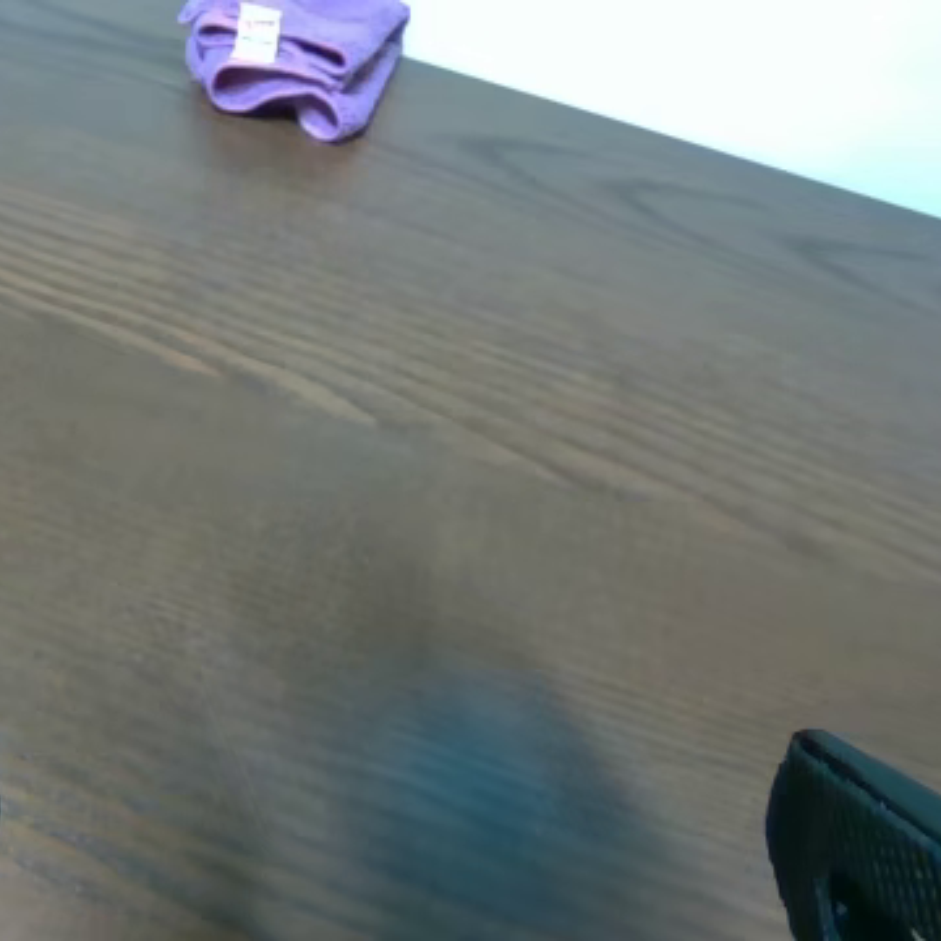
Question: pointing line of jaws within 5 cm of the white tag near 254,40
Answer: No.

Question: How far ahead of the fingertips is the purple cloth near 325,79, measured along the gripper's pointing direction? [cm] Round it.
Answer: 40 cm more.

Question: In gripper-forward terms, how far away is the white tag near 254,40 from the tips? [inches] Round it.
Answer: The white tag near 254,40 is 16 in ahead.

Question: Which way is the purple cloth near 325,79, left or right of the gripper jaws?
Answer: I'd say left.

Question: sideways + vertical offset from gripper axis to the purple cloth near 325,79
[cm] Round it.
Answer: It's 2 cm left and 6 cm up in the gripper's frame.

